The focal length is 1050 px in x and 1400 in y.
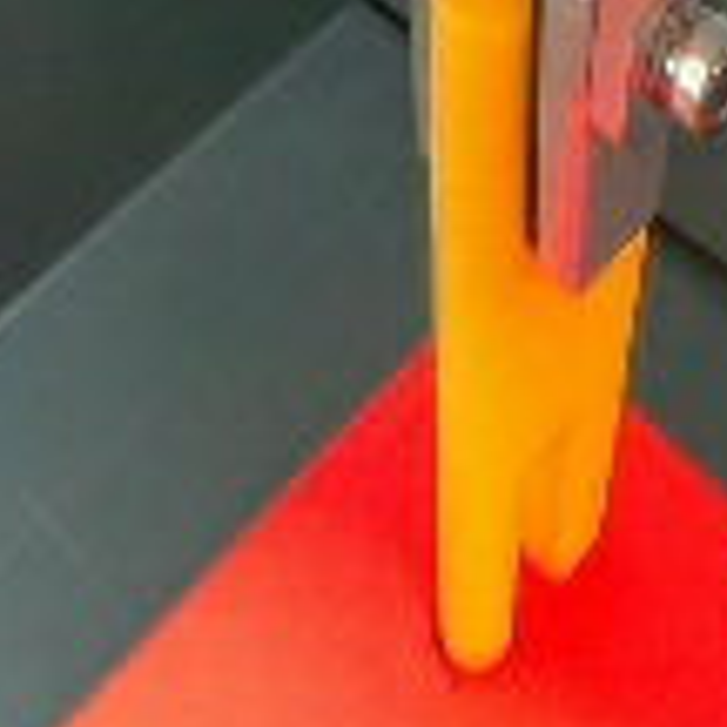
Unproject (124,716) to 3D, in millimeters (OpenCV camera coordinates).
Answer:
(-46, 52, 211)

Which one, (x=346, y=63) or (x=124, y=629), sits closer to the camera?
(x=124, y=629)

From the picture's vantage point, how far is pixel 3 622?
281mm

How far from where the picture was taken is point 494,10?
0.395ft

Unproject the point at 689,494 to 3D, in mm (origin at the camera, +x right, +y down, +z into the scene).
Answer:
(72, 22, 224)

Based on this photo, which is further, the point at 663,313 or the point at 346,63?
the point at 346,63

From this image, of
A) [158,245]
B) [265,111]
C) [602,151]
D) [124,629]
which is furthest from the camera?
[265,111]

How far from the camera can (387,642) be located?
21.5 centimetres

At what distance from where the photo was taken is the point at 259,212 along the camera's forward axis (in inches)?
13.53

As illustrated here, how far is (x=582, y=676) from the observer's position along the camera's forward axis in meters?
0.207

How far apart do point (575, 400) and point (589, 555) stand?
0.052 m

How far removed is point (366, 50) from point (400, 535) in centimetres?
18.8

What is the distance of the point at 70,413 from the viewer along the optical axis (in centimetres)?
31.1

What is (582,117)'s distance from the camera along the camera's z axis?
12.2 cm

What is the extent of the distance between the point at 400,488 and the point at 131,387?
11.2cm

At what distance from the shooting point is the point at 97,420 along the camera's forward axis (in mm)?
309

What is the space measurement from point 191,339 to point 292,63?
0.096 meters

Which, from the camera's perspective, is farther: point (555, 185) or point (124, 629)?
point (124, 629)

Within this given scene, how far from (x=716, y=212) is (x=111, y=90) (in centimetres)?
18.9

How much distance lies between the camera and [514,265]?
0.143 metres

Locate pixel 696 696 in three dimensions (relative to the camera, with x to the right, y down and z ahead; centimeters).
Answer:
(6.6, 5.0, 20.2)

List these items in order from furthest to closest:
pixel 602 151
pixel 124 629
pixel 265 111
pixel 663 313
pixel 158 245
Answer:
1. pixel 265 111
2. pixel 158 245
3. pixel 663 313
4. pixel 124 629
5. pixel 602 151
